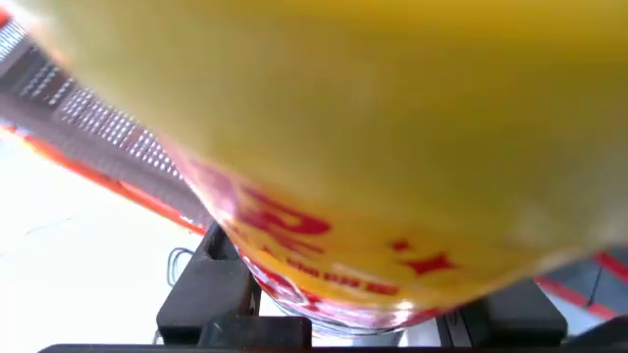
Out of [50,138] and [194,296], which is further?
[50,138]

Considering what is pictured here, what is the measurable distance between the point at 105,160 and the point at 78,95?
10.6 centimetres

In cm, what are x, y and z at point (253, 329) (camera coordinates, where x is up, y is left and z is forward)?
(-3.1, 1.2, 6.7)

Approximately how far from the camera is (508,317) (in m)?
0.069

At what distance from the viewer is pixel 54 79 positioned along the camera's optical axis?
456 millimetres

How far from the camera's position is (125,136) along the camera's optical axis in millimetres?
450

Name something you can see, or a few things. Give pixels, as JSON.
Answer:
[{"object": "can", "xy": [343, 147]}]

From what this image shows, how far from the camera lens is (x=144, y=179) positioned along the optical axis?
17.35 inches

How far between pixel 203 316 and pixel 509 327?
0.066 metres

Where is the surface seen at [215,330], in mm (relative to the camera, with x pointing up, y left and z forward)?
(-31, 20, 66)

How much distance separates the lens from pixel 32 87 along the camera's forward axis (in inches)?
17.43

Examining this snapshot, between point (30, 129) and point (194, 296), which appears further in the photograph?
point (30, 129)

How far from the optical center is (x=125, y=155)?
1.464 feet

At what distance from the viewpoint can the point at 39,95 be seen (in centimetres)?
44.7

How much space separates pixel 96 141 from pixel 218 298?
18.75 inches

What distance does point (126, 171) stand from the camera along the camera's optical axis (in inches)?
17.47
